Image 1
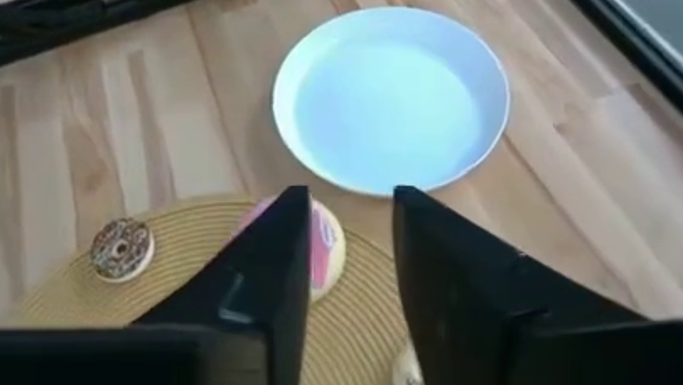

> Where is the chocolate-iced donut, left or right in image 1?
left
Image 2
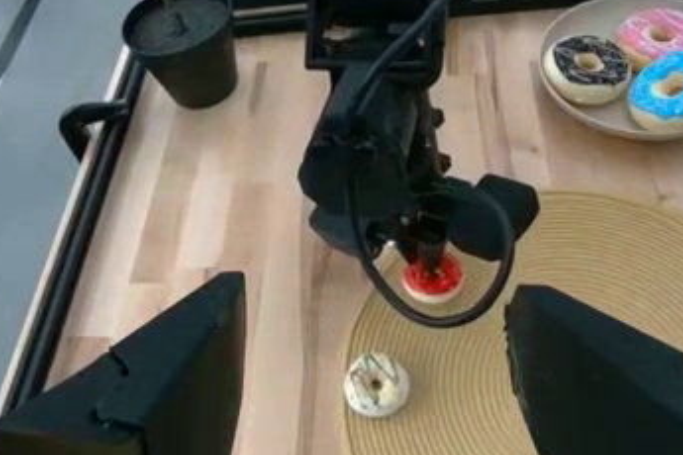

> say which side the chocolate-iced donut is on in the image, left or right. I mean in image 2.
right
